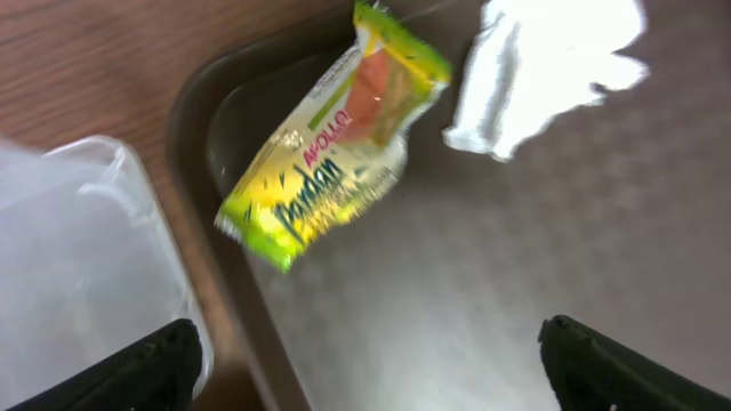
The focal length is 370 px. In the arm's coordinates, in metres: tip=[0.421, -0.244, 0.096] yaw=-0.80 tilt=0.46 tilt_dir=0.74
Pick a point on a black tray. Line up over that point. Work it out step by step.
Black tray: pixel (579, 232)
Where the gripper would land: (363, 271)
Error right in the picture ≈ 0.113 m
Error up in the picture ≈ 0.021 m
Picture right, in the arm's axes = (cos(yaw), sin(yaw)) = (cos(-0.80), sin(-0.80)) = (0.697, -0.717)
Picture up, in the arm's axes = (-sin(yaw), cos(yaw)) = (0.717, 0.697)
Move = error right × picture right + error up × picture up = 0.113 × (0.697, -0.717) + 0.021 × (0.717, 0.697) = (0.094, -0.066) m
New position = tip + move = (0.421, -0.244) + (0.094, -0.066) = (0.515, -0.310) m
Length of the move = √(0.094² + (-0.066)²) = 0.115 m
Already lined up (within 0.02 m)? 0.115 ≥ 0.02, so no
